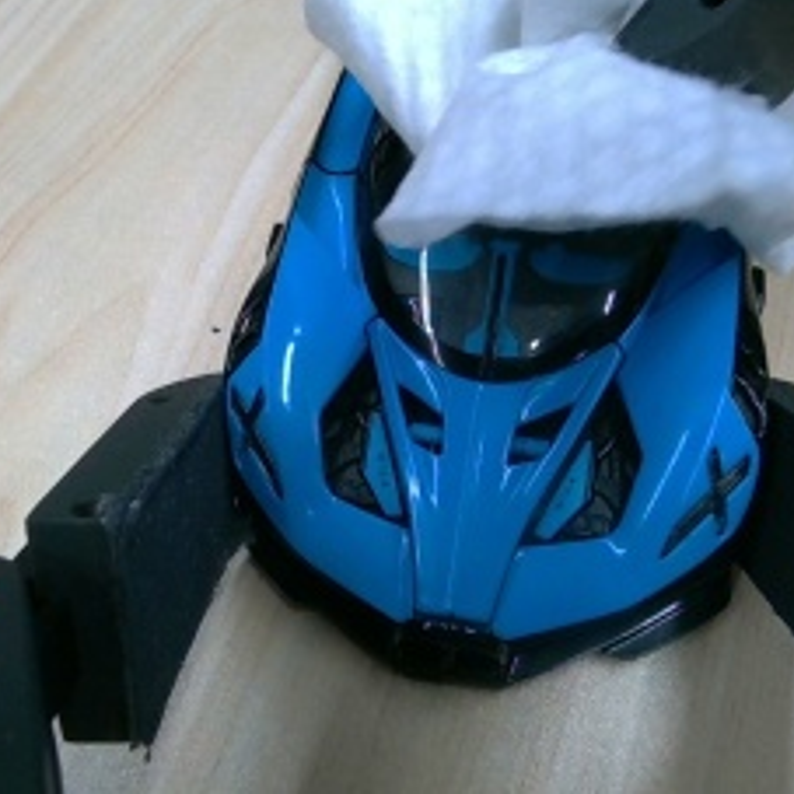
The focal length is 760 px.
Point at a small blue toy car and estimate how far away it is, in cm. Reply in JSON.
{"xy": [498, 383], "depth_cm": 8.3}
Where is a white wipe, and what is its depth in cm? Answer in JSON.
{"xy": [564, 138], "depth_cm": 6.5}
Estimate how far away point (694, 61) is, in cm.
6.9
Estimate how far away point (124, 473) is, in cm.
6.8
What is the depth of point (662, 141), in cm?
6.2
